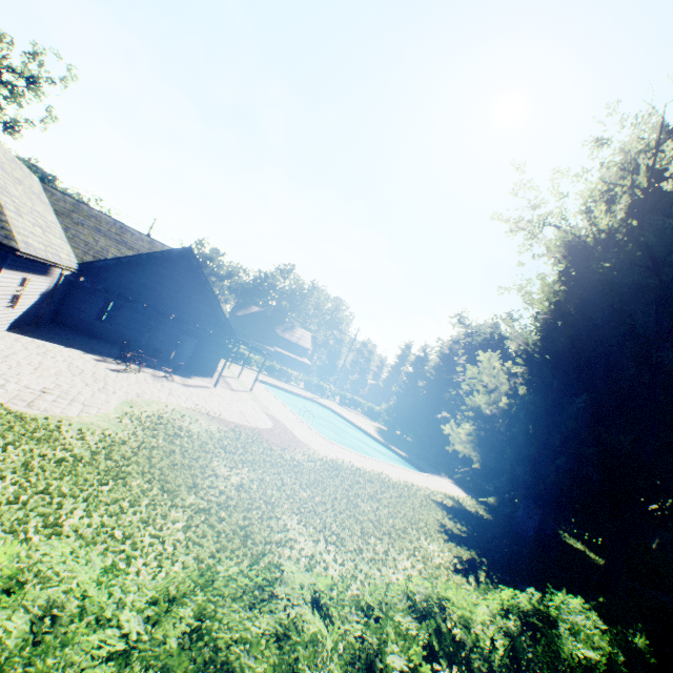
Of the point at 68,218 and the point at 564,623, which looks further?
the point at 68,218

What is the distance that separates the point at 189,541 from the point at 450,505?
49.4 feet

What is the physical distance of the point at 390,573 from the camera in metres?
8.25

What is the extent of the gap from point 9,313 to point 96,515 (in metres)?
12.8

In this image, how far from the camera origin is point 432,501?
16812mm

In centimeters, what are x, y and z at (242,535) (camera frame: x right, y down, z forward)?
(-198, 420, 709)

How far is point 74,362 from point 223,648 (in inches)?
605

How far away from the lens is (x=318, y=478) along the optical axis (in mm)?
12594

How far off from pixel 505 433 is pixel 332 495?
36.5 feet

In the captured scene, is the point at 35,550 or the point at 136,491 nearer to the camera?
the point at 35,550

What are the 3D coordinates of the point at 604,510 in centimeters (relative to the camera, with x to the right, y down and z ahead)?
(1330, 865, 1672)

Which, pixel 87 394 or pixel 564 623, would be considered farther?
pixel 87 394

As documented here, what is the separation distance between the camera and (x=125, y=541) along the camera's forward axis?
5523 mm

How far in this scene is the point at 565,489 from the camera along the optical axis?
1541 centimetres

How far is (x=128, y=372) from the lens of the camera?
16.2 m

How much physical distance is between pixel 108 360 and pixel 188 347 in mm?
6489

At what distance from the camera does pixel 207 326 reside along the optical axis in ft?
78.9

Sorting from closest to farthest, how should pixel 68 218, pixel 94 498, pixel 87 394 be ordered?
pixel 94 498 < pixel 87 394 < pixel 68 218

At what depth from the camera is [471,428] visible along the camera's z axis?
20.2m

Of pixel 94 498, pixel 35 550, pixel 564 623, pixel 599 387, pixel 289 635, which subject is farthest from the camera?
pixel 599 387

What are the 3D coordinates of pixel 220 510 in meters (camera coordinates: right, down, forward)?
(-2.62, 3.92, 7.59)

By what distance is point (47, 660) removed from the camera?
6.63 ft

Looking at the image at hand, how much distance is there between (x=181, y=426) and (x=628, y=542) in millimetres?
18717
